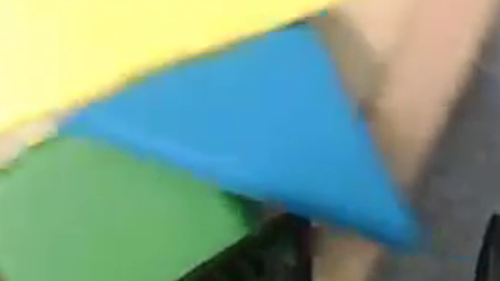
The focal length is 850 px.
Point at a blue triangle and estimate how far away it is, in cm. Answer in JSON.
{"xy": [248, 128], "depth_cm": 11.4}
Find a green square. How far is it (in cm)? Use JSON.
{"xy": [87, 229], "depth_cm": 11.8}
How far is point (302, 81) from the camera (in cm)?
11.3
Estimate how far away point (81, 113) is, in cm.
11.2
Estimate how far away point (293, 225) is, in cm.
12.0
